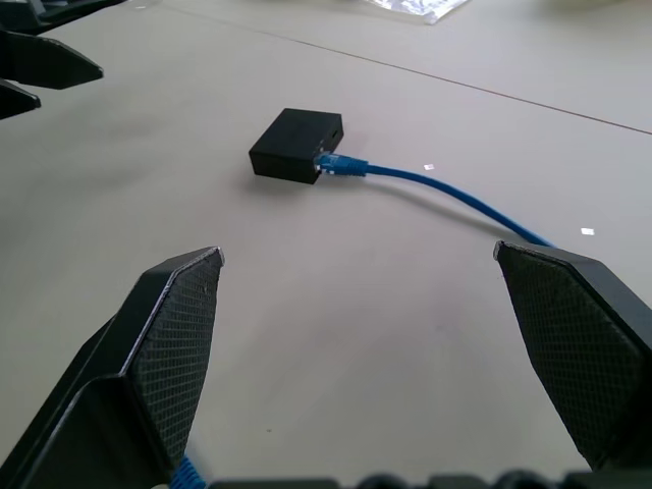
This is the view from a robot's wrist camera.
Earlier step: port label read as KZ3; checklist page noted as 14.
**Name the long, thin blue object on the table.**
A network cable

**Nearer to camera: the spot at pixel (548,356), or the spot at pixel (460,191)? Return JSON.**
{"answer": "spot at pixel (548,356)"}

**Compute the depth of the spot at pixel (565,392) in camera coordinates. (Unit: centimeters) Return JSON.**
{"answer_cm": 7.3}

**Find the depth of the plug near (340,164). (Unit: centimeters) Return JSON.**
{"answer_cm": 23.7}

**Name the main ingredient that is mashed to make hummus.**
Chickpeas

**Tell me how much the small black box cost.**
I can't tell its price from the photo.

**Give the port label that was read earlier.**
KZ3

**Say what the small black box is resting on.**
The small black box is resting on a pale tabletop.

